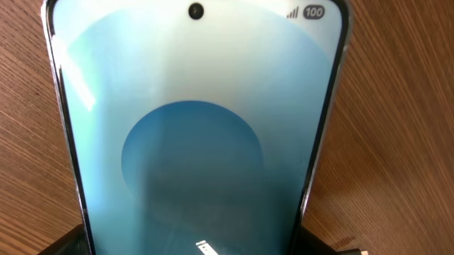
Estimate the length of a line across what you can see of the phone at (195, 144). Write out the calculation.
True span ≈ 7.0 cm
Edges: (68, 144), (319, 144)
Span in the image = 319 - 68 = 251 px
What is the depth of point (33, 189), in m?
0.176
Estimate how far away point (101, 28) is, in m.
0.062
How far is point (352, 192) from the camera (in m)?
0.225
